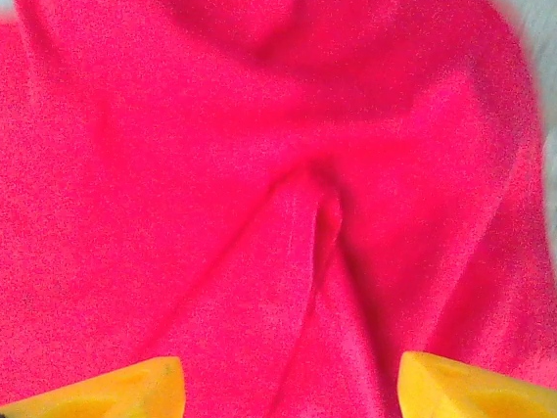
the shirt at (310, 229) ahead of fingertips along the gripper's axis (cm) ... 8.4
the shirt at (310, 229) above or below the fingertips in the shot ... above
